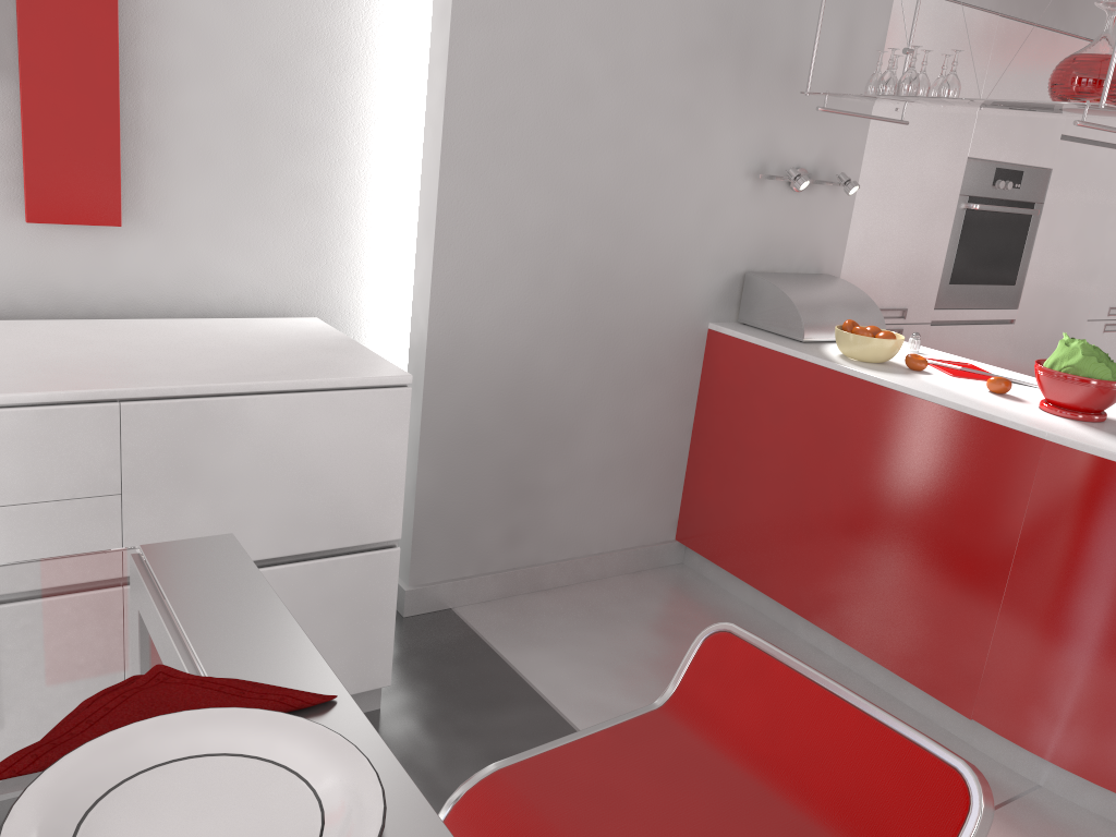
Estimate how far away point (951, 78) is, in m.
2.679
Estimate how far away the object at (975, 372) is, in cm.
287.5
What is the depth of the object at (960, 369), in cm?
290.9
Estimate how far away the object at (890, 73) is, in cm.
283.2
